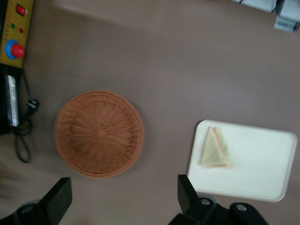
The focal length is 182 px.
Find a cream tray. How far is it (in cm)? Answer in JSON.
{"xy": [262, 168], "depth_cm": 67.4}
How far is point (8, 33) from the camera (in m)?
0.533
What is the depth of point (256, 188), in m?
0.679
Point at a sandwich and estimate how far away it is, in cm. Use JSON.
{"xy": [216, 149], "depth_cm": 66.4}
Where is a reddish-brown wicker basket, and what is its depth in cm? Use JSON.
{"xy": [98, 133], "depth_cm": 64.5}
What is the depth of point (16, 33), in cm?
56.0
